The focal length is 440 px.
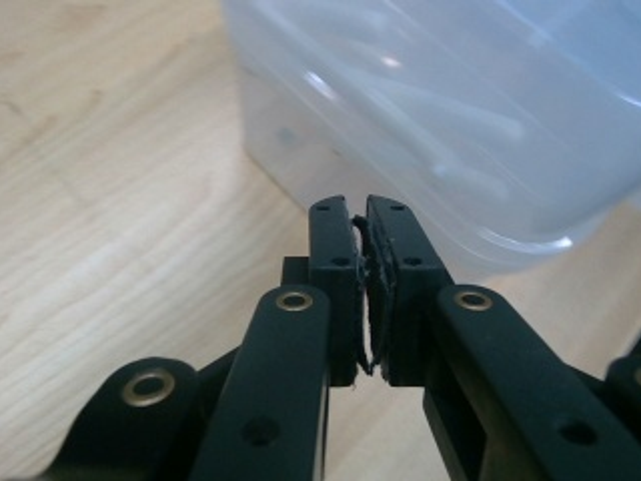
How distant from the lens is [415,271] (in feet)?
0.277

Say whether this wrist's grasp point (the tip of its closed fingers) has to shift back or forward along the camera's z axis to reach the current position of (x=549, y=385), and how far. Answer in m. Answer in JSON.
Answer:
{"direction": "back", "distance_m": 0.052}

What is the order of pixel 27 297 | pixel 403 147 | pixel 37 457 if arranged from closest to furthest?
1. pixel 403 147
2. pixel 37 457
3. pixel 27 297

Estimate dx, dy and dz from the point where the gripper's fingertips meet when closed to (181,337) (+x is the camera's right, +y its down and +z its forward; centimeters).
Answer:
(-8.2, 5.8, 13.0)

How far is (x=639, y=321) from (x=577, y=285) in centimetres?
4.4

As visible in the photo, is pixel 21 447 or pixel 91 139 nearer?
pixel 21 447

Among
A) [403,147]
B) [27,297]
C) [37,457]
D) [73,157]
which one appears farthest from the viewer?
[73,157]

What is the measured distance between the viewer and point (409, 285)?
0.084 meters

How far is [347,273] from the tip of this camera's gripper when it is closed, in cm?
2.4

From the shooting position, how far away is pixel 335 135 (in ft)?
0.594

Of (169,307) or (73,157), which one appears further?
(73,157)

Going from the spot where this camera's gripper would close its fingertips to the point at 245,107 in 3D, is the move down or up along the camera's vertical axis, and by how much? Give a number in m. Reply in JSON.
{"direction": "up", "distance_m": 0.071}

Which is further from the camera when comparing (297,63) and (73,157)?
(73,157)

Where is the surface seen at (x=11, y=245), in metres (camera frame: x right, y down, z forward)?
(-0.175, 0.003, 0.245)

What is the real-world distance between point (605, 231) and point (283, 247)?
0.723 feet

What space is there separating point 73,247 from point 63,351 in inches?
2.30

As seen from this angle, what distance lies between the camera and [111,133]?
0.278 meters

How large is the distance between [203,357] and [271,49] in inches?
6.25

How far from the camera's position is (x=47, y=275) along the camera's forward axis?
241 millimetres

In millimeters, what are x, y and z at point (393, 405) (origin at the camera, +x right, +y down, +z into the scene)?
(40, 90, 237)

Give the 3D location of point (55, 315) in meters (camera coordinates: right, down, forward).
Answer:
(-0.143, 0.040, 0.234)

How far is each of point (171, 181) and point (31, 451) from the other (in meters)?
0.159

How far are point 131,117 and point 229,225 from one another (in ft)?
0.331

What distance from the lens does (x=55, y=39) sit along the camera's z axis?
11.80 inches

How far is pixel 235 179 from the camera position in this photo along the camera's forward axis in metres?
0.276

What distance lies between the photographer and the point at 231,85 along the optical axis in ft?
0.992

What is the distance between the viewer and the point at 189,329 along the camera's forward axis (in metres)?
0.239
